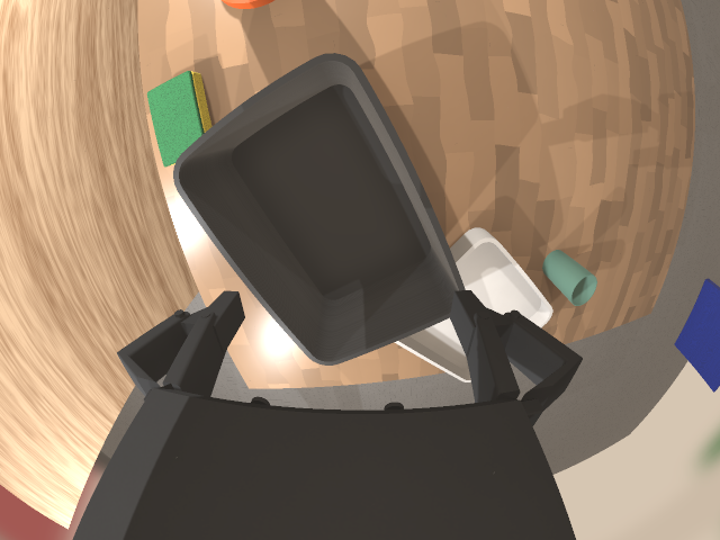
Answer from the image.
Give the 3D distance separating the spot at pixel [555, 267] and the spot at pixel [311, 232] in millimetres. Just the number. 309
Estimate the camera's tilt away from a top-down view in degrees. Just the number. 29
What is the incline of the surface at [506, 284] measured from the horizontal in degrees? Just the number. 0
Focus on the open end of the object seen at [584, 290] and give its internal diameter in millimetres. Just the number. 43
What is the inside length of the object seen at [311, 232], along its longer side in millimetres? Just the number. 211
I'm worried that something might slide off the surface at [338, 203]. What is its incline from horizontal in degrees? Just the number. 0
